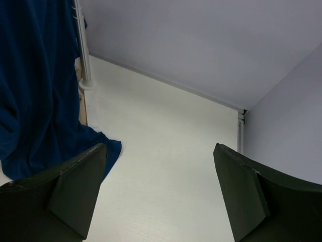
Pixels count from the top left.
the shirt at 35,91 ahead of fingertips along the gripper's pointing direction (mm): 222
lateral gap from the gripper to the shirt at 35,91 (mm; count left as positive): 252
